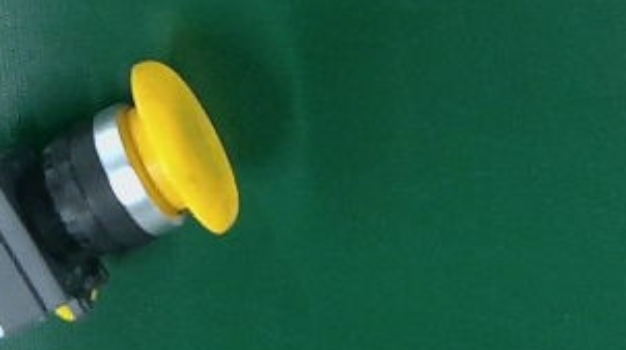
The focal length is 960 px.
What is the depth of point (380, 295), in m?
0.227
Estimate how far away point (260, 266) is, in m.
0.225
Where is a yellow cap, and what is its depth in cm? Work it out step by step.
Position in the image: (173, 143)
Endpoints: (133, 66), (217, 232)
Span in the image = √((217 - 133)² + (232 - 66)²) = 186 px
Actual span ≈ 3.8 cm
Distance = focal length × actual span / span in the image = 960 × 3.8 / 186 = 19.6 cm
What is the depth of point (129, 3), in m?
0.212
